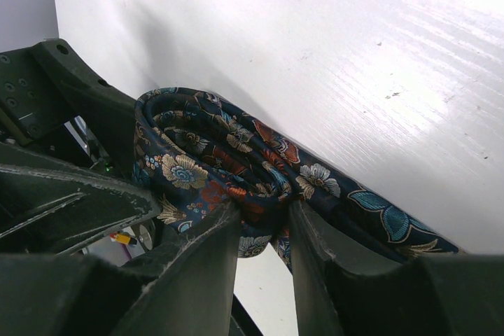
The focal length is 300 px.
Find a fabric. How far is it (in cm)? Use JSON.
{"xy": [213, 157], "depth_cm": 17.5}
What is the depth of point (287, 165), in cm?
15.3
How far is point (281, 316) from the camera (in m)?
0.201
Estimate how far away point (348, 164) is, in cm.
13.5
